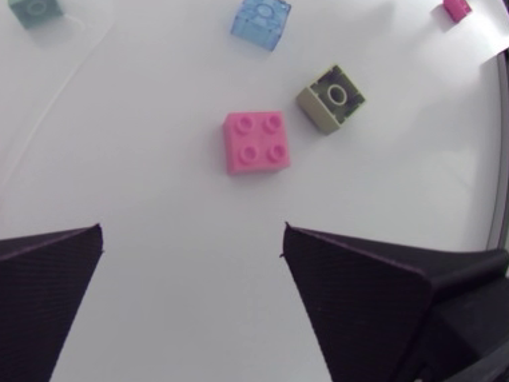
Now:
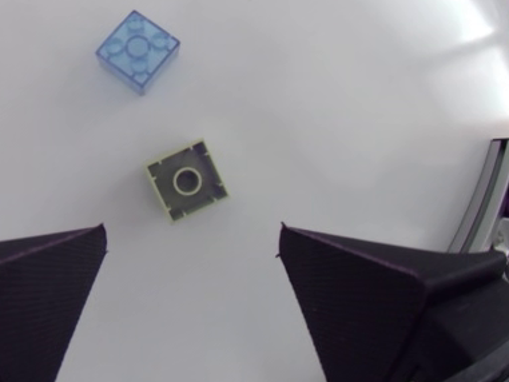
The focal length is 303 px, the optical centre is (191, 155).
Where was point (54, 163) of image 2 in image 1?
[217, 113]
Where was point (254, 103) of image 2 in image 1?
[344, 46]
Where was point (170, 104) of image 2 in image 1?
[293, 54]
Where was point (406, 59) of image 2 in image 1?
[418, 5]
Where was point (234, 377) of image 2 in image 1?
hidden
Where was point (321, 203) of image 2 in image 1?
[410, 110]
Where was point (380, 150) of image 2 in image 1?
[428, 68]
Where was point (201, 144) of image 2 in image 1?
[334, 67]
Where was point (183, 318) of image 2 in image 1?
[355, 227]
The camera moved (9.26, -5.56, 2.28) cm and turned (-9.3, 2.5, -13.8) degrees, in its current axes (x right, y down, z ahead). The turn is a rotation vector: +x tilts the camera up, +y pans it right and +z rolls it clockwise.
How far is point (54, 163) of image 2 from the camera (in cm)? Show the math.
Match in image 1: (217, 113)
Lens distortion: too large to triangulate
Depth by eye: about 15.4 cm
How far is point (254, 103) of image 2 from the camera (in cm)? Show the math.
Match in image 1: (344, 46)
Lens distortion: too large to triangulate
Depth by eye: about 17.0 cm
